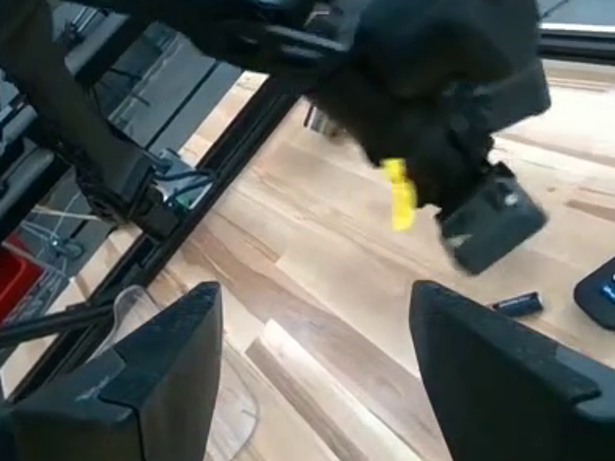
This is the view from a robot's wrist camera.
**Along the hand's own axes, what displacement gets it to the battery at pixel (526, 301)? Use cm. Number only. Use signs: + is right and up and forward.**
(17.1, -13.2, 22.8)

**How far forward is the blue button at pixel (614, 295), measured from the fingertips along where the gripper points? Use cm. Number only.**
19.3

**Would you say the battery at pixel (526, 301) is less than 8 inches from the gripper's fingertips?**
no

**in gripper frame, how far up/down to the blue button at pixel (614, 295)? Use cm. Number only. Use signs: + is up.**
-10.8

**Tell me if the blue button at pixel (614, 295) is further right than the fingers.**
yes

